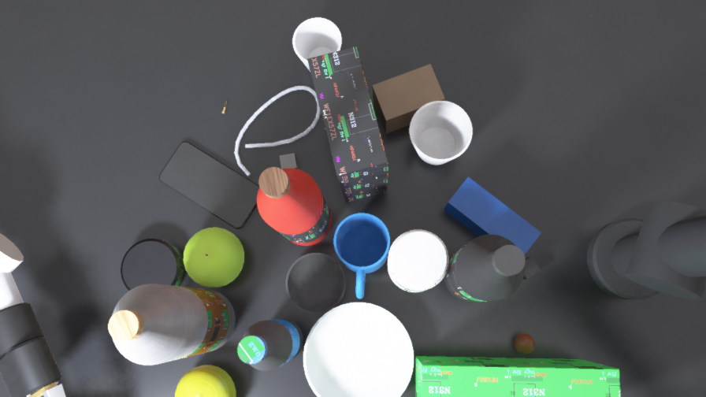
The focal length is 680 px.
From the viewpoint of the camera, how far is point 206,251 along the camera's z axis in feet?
2.991

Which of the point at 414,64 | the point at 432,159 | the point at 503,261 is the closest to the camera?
the point at 503,261

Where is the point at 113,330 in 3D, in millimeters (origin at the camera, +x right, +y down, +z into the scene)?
(-235, 129, 666)

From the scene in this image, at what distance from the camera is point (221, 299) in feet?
3.071

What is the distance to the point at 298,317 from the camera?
3.177ft

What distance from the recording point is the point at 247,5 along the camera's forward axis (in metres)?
1.048

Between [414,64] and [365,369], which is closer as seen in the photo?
[365,369]

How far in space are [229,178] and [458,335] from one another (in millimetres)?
399

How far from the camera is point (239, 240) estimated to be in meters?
0.952

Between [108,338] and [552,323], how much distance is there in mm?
630

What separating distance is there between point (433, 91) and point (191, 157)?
365mm

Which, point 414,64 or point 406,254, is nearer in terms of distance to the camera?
point 406,254

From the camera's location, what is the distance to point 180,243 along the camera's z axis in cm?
99.3

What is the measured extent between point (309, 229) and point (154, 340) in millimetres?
230

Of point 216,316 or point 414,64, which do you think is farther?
point 414,64

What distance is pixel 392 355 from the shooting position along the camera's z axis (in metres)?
0.947

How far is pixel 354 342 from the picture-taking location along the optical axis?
956 millimetres

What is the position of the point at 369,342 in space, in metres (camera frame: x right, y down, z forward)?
(0.023, 0.202, 0.955)

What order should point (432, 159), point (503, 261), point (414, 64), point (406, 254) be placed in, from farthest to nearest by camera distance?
1. point (414, 64)
2. point (432, 159)
3. point (406, 254)
4. point (503, 261)

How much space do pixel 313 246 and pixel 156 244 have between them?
221 millimetres

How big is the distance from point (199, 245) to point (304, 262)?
150 millimetres

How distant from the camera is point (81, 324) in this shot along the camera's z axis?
3.215 feet

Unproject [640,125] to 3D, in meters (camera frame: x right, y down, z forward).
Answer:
(0.419, -0.106, 0.992)
